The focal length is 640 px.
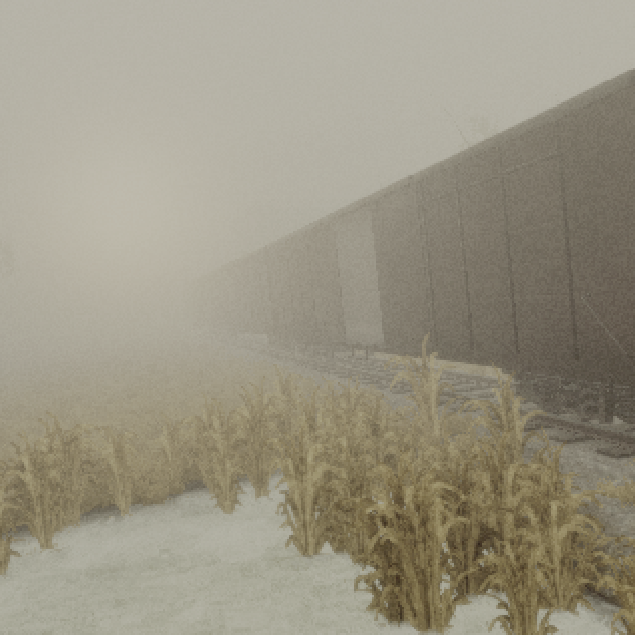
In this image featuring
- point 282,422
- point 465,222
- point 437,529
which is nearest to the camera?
point 437,529

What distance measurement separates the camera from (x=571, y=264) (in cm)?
910

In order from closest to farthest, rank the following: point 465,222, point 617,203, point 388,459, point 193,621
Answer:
point 193,621, point 617,203, point 388,459, point 465,222

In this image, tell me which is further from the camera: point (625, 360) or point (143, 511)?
point (143, 511)

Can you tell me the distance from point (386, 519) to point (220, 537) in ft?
13.2

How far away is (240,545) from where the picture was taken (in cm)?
940

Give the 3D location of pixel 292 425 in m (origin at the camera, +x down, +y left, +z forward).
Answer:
(2.10, 0.53, 12.38)

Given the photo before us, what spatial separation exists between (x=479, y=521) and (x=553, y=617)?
1.14 metres

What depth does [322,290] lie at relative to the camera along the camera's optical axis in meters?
19.5

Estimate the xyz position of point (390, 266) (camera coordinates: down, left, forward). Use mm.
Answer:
(-1110, -1564, 14632)

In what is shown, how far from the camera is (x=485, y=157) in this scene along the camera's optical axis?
10.8 metres

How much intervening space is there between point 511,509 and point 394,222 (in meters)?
8.36

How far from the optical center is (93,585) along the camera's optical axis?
27.5 ft

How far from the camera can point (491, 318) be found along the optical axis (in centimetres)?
1109

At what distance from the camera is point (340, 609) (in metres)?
7.51

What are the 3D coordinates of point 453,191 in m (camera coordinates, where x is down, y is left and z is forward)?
(-2.18, -2.32, 11.73)

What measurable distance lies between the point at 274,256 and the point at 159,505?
1496 centimetres

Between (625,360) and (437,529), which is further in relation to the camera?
(625,360)

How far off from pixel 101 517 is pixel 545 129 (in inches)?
363

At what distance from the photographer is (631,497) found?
25.5ft

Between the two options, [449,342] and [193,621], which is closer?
[193,621]

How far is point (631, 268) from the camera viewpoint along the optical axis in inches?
319
